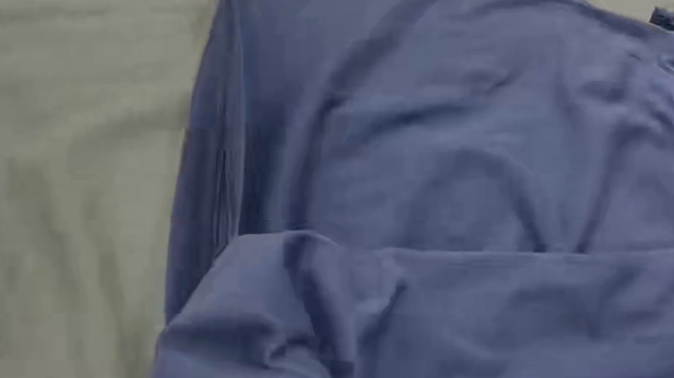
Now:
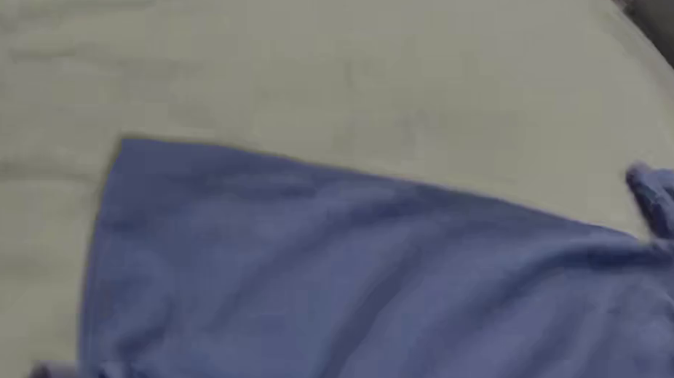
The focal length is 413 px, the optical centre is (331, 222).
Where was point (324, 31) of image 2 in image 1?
out of view
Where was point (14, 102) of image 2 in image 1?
out of view
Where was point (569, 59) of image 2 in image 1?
out of view
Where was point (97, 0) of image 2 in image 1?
out of view
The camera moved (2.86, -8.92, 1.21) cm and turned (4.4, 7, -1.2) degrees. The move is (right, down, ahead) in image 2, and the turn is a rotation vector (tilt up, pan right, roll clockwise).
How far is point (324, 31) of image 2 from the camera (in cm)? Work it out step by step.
Same point in image 1: out of view, so can't triangulate
Depth by eye ≈ 32.8 cm
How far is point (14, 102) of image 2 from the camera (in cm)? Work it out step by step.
Same point in image 1: out of view, so can't triangulate
Depth by eye ≈ 20.2 cm
